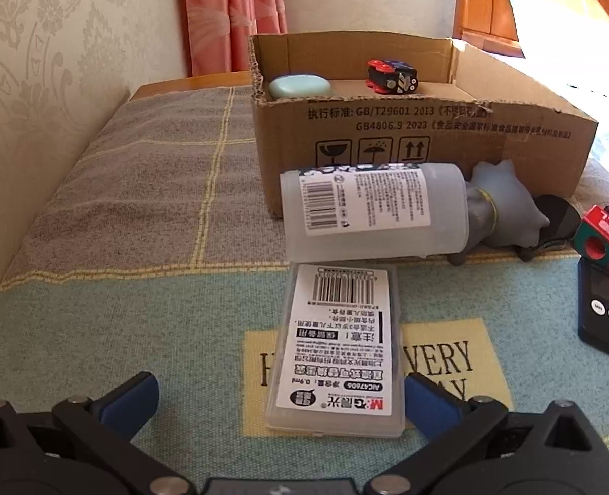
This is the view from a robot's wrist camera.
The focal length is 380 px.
Input: What distance separates pixel (199,41) from the camera?
[A] 788 mm [B] 365 mm
Output: [A]
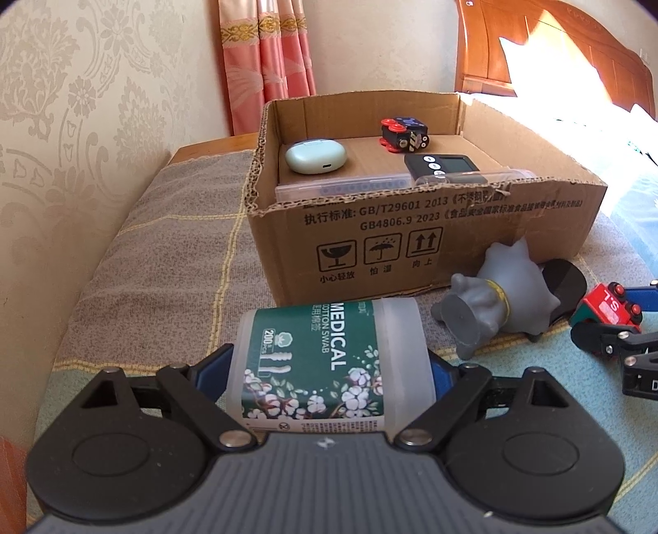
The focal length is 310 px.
Input: What distance separates pixel (502,257) from the camera?
[A] 157 mm [B] 267 mm
Output: [A]
